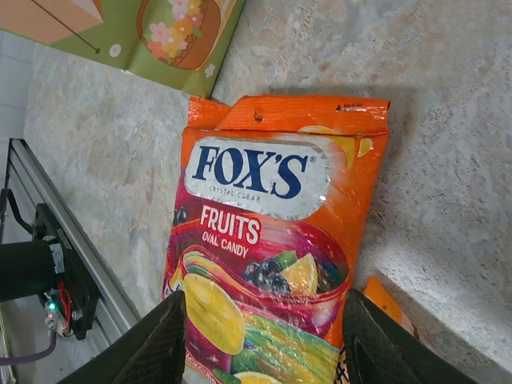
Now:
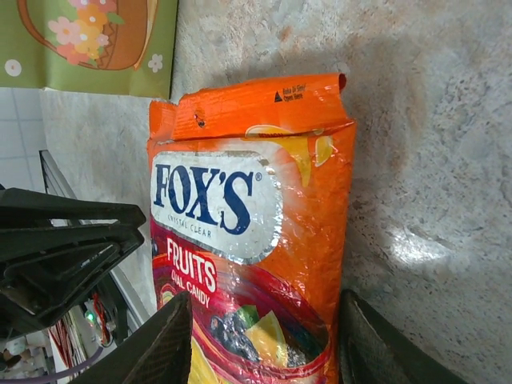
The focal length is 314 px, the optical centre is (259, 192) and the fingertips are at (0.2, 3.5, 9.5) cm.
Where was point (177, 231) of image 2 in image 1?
[219, 199]
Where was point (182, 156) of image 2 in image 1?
[234, 141]
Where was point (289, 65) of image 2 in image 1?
[325, 87]
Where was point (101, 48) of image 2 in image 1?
[179, 50]
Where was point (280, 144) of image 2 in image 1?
[332, 139]
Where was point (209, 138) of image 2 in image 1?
[263, 131]
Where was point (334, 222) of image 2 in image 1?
[365, 193]
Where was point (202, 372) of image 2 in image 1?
[223, 314]
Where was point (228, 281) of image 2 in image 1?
[271, 233]
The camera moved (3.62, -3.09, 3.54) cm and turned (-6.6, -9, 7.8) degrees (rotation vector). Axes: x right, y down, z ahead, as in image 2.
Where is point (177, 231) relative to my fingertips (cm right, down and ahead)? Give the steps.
Match in image 1: (219, 199)
Lens distortion: small
Without the rotation = (219, 199) rotated by (6.6, 9, -7.8) degrees = (267, 165)
Parallax in x = 267 − 177 = 90 px
Pixels from centre = 267 − 259 = 8 px
Depth = (focal length × move right − pixels from centre × move ahead) ÷ parallax = (314 × 3.62 − 8 × 3.54) ÷ 90 = (1136.68 − 28.32) ÷ 90 = 1108.36 ÷ 90 = 12.3 cm
Right of the camera = (x − centre x) × depth ÷ focal length = (177 − 259) × 12.3 ÷ 314 = -3.2 cm
Down from the camera = (y − centre y) × depth ÷ focal length = (231 − 192) × 12.3 ÷ 314 = 1.5 cm
From the fingertips = (right, down, depth) − fingertips = (-3.2, 1.5, 12.3) − (0.2, 3.5, 9.5) = (-3.4, -2.0, 2.8) cm
Between the fingers? no
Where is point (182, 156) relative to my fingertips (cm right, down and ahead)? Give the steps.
Match in image 1: (234, 141)
Lens distortion: small
Without the rotation = (234, 141) rotated by (6.6, 9, -7.8) degrees = (274, 104)
Parallax in x = 274 − 182 = 92 px
Pixels from centre = 274 − 259 = 15 px
Depth = (focal length × move right − pixels from centre × move ahead) ÷ parallax = (314 × 3.62 − 15 × 3.54) ÷ 92 = (1136.68 − 53.1) ÷ 92 = 1083.58 ÷ 92 = 11.8 cm
Right of the camera = (x − centre x) × depth ÷ focal length = (182 − 259) × 11.8 ÷ 314 = -2.9 cm
Down from the camera = (y − centre y) × depth ÷ focal length = (156 − 192) × 11.8 ÷ 314 = -1.4 cm
From the fingertips = (right, down, depth) − fingertips = (-2.9, -1.4, 11.8) − (0.2, 3.5, 9.5) = (-3.1, -4.9, 2.3) cm
Between the fingers? no
